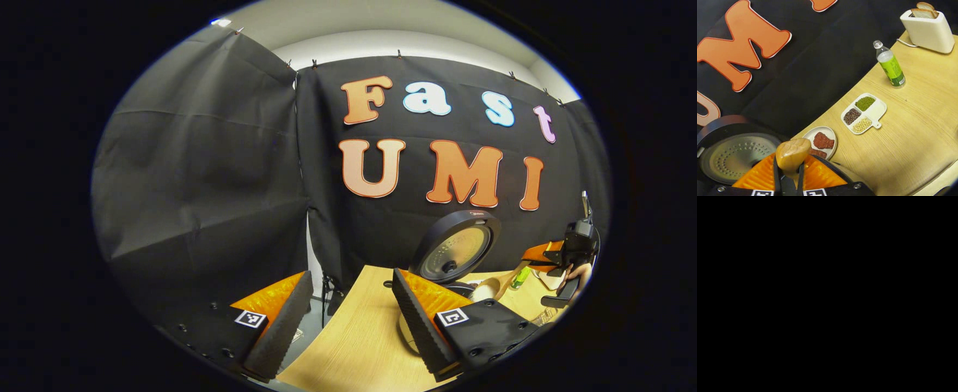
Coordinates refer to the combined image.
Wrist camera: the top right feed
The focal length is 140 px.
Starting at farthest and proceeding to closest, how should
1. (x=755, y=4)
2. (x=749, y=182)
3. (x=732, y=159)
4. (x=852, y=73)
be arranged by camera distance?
(x=852, y=73) > (x=755, y=4) > (x=732, y=159) > (x=749, y=182)

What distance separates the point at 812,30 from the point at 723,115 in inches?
25.06

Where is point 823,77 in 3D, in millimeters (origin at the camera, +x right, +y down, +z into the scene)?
(-16, -106, 646)

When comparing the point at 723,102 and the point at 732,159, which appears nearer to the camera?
the point at 732,159

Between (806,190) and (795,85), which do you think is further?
(795,85)

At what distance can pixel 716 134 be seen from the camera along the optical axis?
0.16 meters

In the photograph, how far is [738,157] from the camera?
220 millimetres

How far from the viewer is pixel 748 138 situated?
218 mm

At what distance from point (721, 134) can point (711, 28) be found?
530 mm

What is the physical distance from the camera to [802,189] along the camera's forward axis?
0.07m

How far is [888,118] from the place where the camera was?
0.44 metres

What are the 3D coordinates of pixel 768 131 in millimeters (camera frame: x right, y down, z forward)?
(-105, 71, 229)

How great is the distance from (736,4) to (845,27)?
19.78 inches

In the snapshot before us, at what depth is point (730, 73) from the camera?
472mm

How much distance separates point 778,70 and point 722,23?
0.35m

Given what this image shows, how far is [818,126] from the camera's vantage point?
2.053 feet

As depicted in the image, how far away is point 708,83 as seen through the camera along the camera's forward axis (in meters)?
0.44
